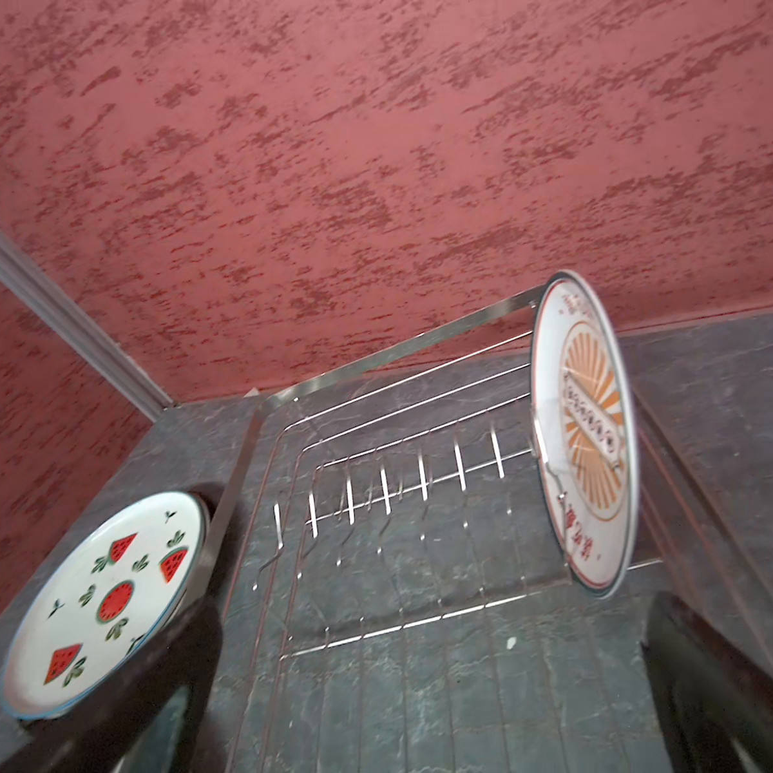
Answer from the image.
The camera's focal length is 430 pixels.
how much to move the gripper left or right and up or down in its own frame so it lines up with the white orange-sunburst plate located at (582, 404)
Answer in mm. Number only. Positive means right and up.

[101, -51]

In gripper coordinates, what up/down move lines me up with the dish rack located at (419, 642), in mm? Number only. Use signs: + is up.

-219

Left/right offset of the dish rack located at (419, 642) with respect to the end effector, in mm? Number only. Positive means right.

-3

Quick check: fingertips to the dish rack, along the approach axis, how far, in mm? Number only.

140

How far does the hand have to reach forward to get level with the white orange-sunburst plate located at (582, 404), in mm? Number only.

174

